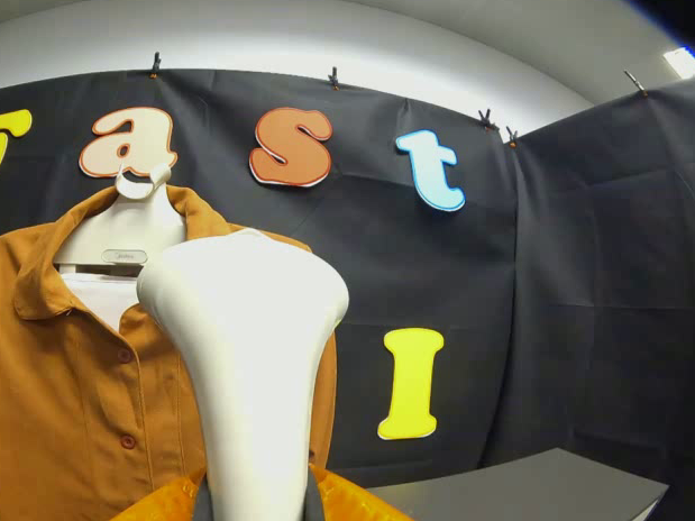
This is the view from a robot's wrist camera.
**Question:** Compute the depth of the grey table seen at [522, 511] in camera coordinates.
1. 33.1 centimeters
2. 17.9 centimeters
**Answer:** 1

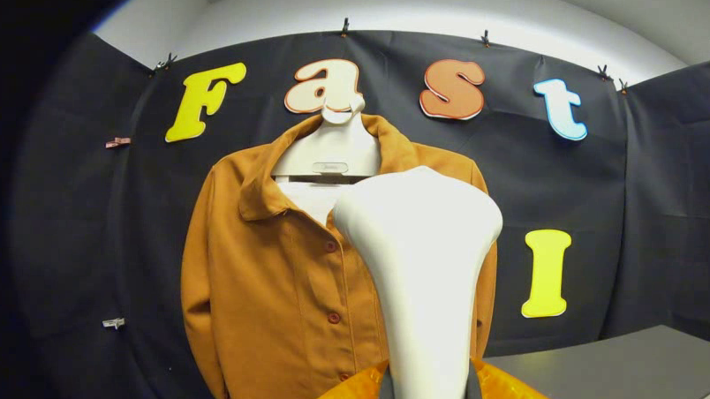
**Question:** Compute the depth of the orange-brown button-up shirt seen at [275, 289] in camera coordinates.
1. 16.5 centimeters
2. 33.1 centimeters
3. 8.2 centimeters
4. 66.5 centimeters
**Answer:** 2

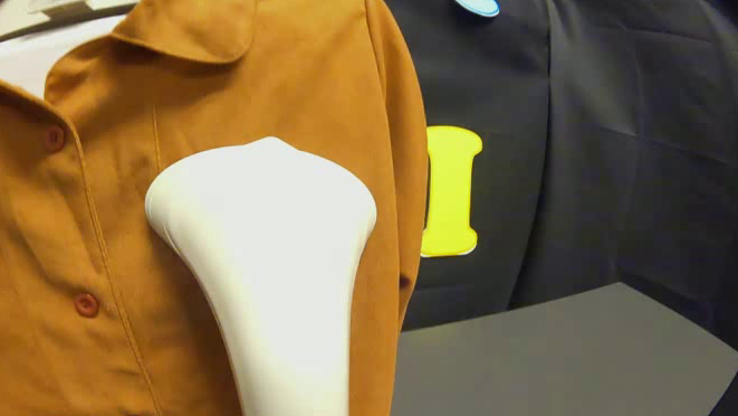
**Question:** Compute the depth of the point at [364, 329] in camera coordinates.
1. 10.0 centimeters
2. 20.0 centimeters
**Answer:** 2

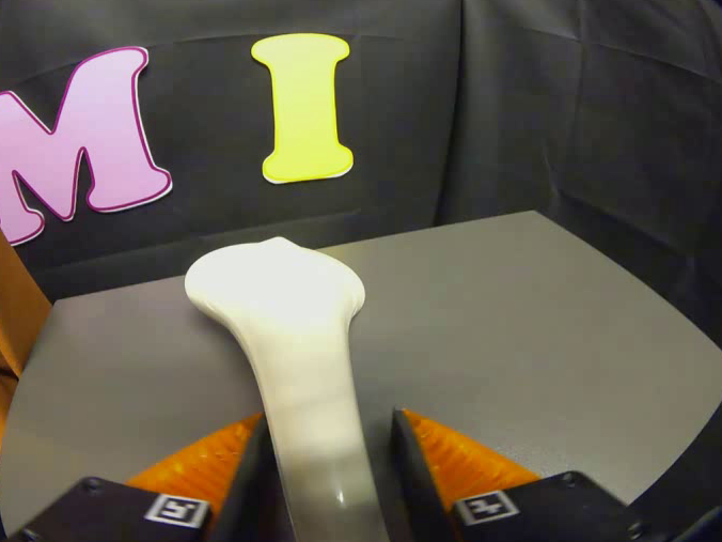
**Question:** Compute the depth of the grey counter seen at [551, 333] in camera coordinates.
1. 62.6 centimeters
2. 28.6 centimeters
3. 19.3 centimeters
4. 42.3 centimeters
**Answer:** 3

